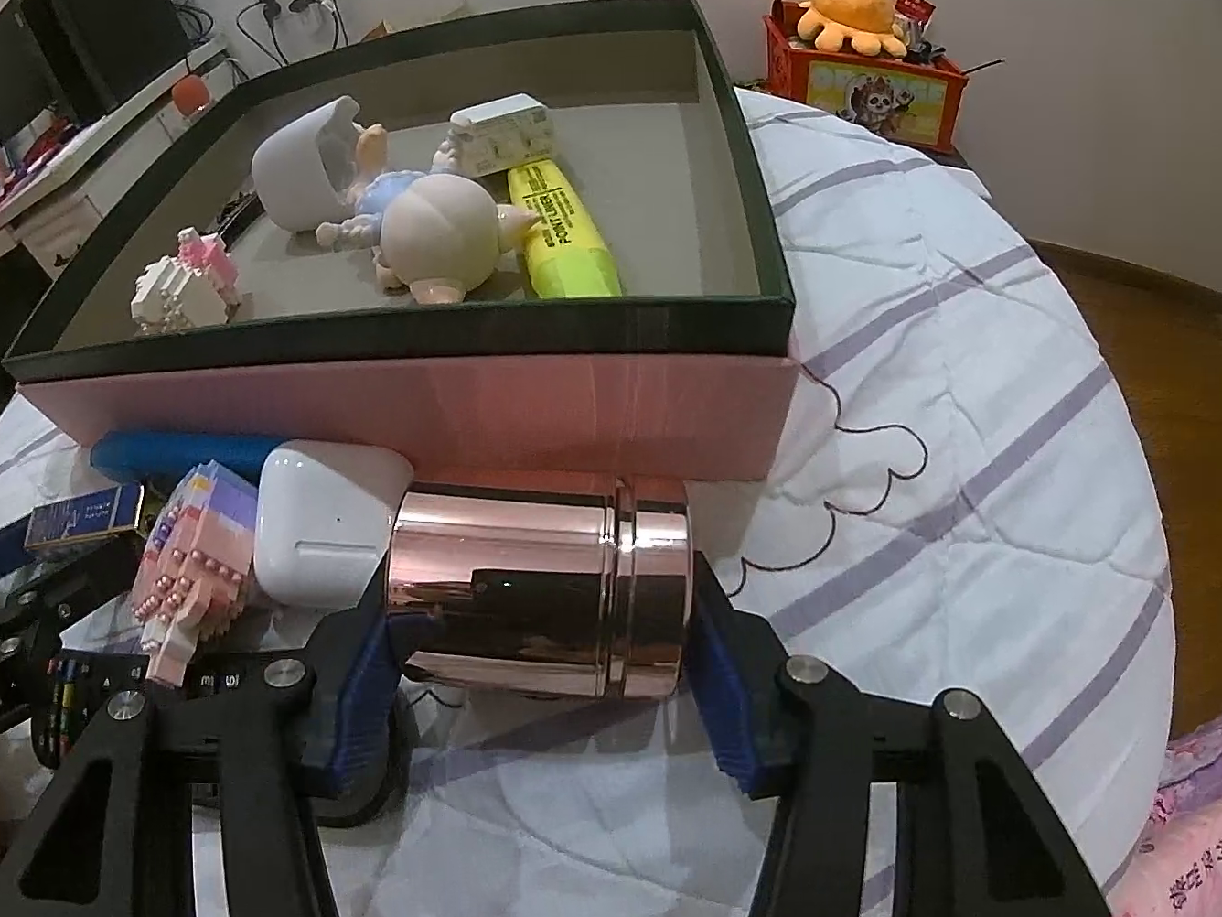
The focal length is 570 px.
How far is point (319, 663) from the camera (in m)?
0.077
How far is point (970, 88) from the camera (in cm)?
75.6
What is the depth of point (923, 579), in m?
0.109
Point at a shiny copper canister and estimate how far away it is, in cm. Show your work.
Position in the image: (523, 590)
Endpoints: (388, 579), (692, 590)
Size in the image = √((692 - 388)² + (590 - 579)²) = 304 px
Real size ≈ 5.3 cm
Depth = focal length · real size / size in the image = 570 · 5.3 / 304 = 9.9 cm
